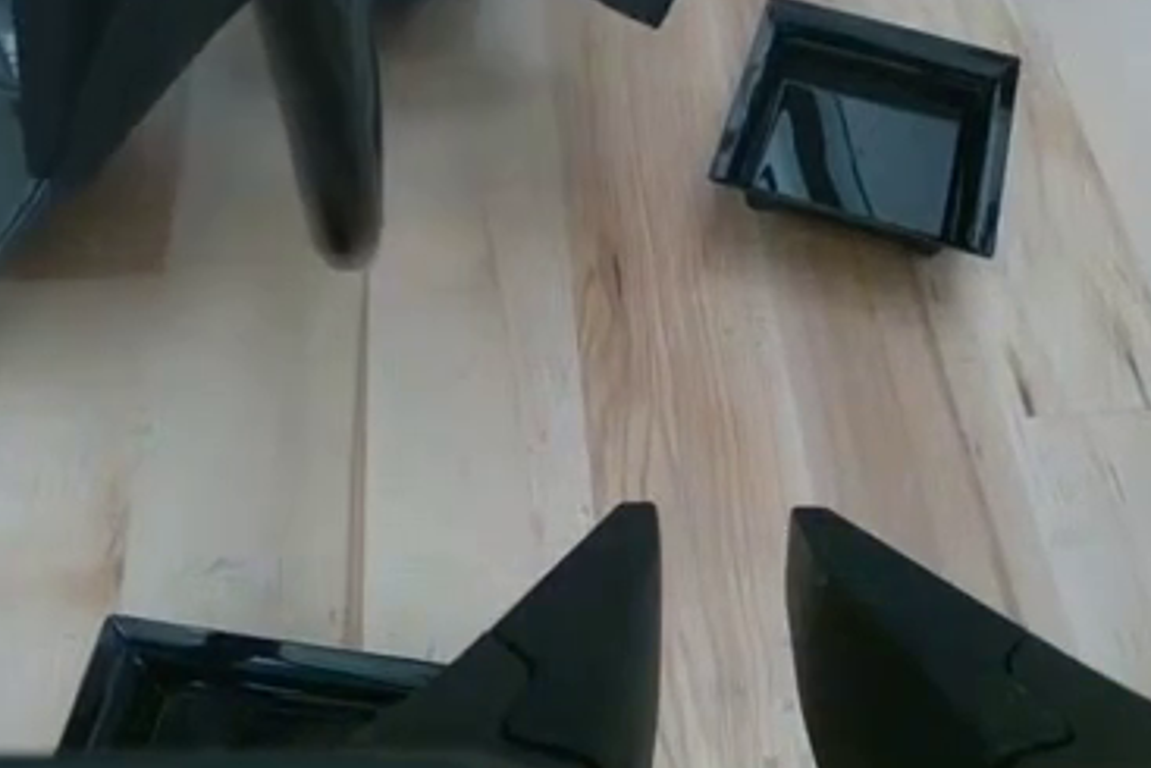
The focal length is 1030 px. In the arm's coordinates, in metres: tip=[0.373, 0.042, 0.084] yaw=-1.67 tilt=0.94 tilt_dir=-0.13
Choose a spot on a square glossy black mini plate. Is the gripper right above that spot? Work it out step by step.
Square glossy black mini plate: pixel (867, 120)
Going straight down, the gripper lands at: (667, 739)
Offset right in the picture ≈ 0.049 m
Offset up in the picture ≈ 0.141 m
Picture right, in the arm's axes = (cos(yaw), sin(yaw)) = (cos(-1.67), sin(-1.67)) = (-0.099, -0.995)
Picture up, in the arm's axes = (-sin(yaw), cos(yaw)) = (0.995, -0.099)
Move = offset right * picture right + offset up * picture up = 0.049 * (-0.099, -0.995) + 0.141 * (0.995, -0.099) = (0.135, -0.063) m
Target = tip + move = (0.373, 0.042) + (0.135, -0.063) = (0.508, -0.021) m
Distance to move = sqrt(0.135^2 + (-0.063)^2) = 0.149 m
Lined up (within 0.02 m)? 0.149 >= 0.02, so no
